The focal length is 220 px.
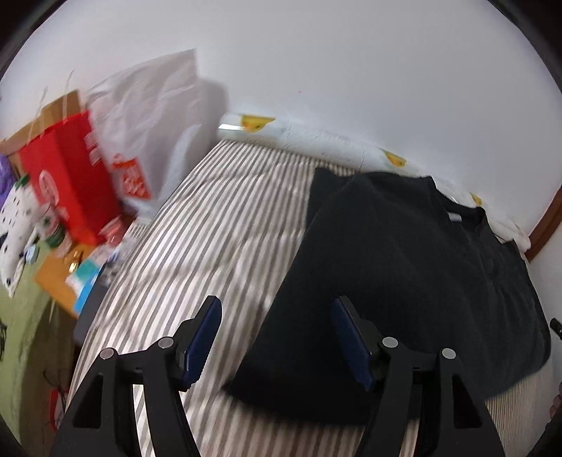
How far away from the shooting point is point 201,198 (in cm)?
23.5

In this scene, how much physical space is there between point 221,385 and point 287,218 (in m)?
0.176

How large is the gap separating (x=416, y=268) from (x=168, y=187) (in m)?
0.387

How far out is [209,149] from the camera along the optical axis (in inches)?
13.99

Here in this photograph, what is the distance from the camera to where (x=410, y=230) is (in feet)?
0.707

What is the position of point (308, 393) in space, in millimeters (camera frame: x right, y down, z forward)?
(18, 90, 107)

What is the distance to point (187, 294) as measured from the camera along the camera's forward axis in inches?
6.40

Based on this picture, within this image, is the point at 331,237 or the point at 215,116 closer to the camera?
the point at 331,237

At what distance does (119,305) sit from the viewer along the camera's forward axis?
14.3cm

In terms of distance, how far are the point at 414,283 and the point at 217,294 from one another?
0.171 metres

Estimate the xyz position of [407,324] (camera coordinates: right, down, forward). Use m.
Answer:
(0.102, 0.064, 0.140)

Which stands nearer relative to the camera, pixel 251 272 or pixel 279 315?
pixel 279 315

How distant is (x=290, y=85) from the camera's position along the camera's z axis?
298 mm

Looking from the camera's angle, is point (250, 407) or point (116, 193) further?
point (116, 193)

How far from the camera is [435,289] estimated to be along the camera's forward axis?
0.541 feet

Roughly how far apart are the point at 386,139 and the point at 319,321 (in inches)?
14.05

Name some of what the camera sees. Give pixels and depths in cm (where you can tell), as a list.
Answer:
- bag (148, 120): 25.2 cm
- striped bed (218, 225): 21.4 cm
- box (67, 176)

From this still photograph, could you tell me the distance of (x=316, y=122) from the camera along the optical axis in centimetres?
33.8
